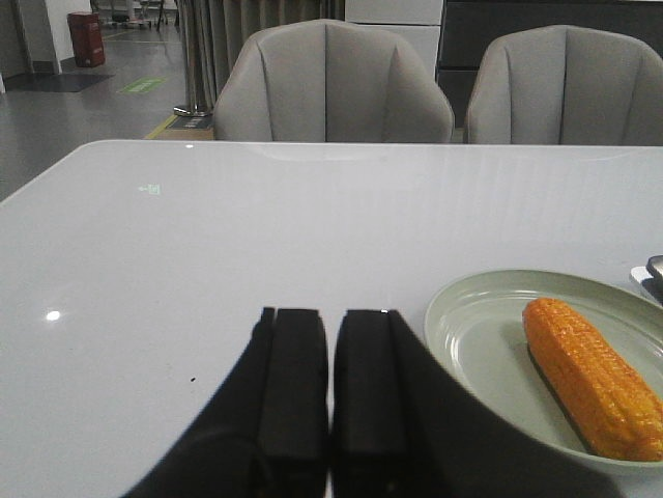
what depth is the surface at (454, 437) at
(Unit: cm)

Its depth is about 7.0 cm.

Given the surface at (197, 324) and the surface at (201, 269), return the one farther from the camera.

It's the surface at (201, 269).

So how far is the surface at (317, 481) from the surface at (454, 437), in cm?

Approximately 2.0 cm.

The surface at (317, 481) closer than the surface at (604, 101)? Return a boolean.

true

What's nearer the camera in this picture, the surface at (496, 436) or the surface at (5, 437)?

Going with the surface at (496, 436).

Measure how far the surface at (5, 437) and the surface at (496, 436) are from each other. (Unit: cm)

Just about 34.2 cm.

